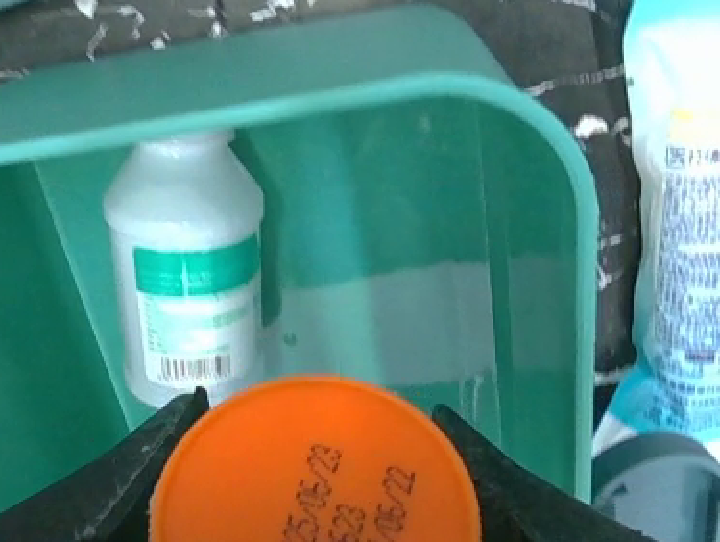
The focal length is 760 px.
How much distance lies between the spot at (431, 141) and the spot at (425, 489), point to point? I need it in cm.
17.4
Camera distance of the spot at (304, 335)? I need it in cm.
26.6
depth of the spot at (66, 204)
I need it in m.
0.248
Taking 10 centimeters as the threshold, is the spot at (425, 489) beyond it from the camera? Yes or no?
No.
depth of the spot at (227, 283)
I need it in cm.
21.1
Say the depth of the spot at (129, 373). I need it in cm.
23.0
